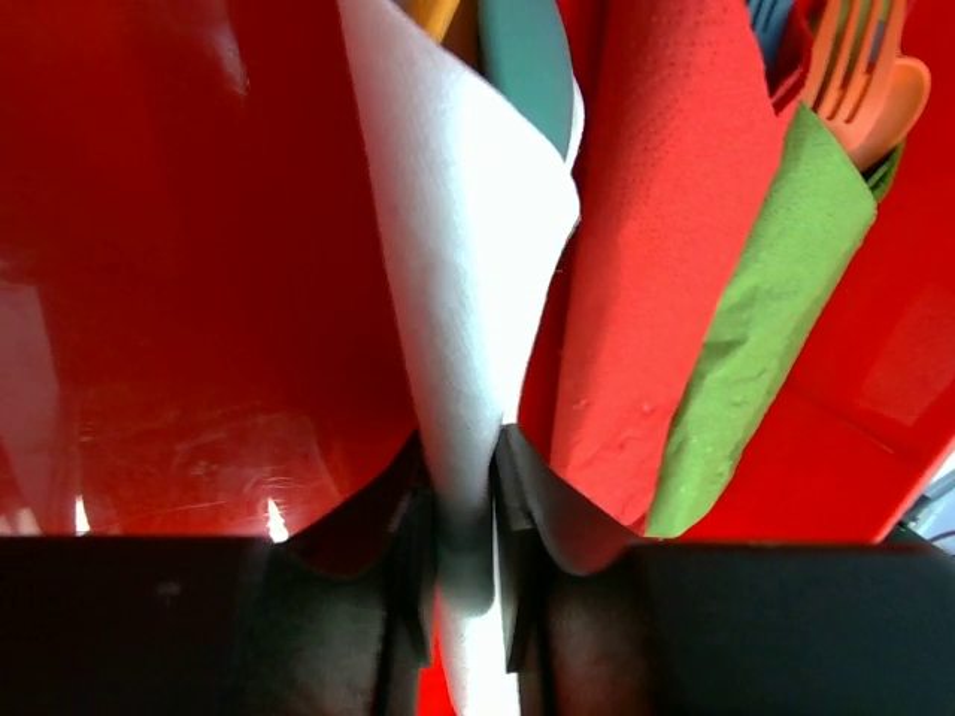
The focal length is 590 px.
**Question:** How deep is the napkin seen at (816, 215) relative to the fingertips, in the gripper's pointing direction in meters?
**Answer:** About 0.053 metres.

**Question:** Must the end effector translate rightward to align with the napkin seen at (816, 215)?
**Answer:** Yes.

